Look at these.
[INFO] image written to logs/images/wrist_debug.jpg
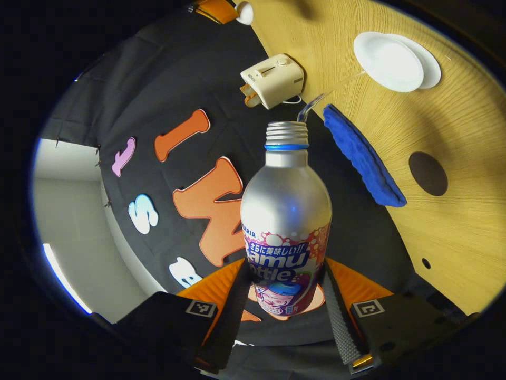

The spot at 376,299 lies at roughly 5.1 centimetres from the camera.
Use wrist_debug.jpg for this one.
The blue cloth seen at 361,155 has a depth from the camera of 32.5 centimetres.
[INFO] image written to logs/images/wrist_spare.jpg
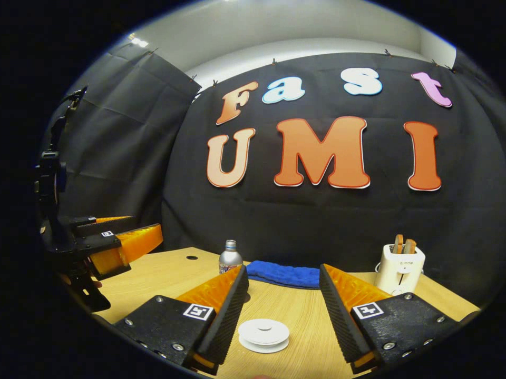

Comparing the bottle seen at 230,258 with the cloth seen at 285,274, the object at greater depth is the cloth.
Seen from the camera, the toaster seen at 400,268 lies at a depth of 24.4 centimetres.
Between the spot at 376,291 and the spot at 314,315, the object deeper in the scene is the spot at 314,315.
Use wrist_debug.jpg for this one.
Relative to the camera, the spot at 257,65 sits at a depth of 34.9 centimetres.
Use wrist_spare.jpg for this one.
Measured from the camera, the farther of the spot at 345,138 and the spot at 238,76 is the spot at 238,76.
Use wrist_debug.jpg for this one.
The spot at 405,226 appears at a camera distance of 33.1 centimetres.
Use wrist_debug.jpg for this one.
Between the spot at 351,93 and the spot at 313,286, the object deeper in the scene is the spot at 351,93.
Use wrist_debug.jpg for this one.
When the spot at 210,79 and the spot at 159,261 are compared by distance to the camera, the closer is the spot at 210,79.
